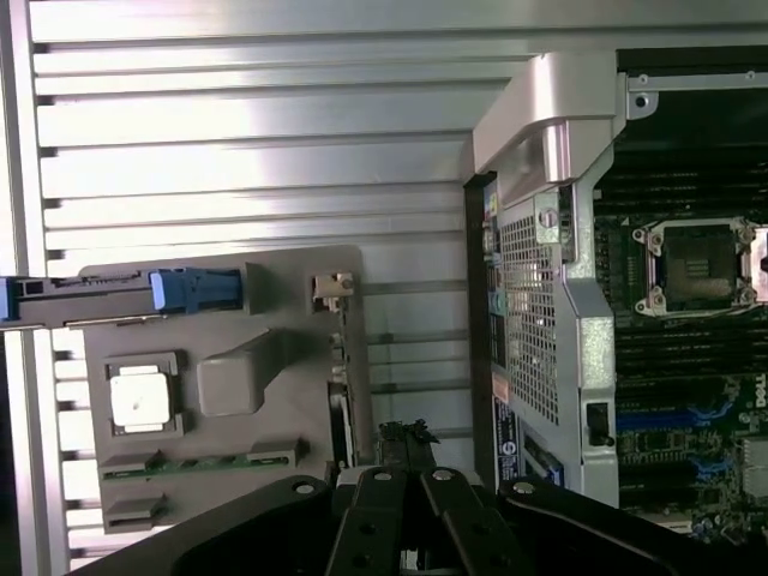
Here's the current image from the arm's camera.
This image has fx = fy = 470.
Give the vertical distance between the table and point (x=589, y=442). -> 165 mm
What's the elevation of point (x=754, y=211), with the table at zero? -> 15 mm
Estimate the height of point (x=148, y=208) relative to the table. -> 0 mm
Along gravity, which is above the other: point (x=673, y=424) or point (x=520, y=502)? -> point (x=520, y=502)
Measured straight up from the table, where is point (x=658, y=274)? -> 16 mm
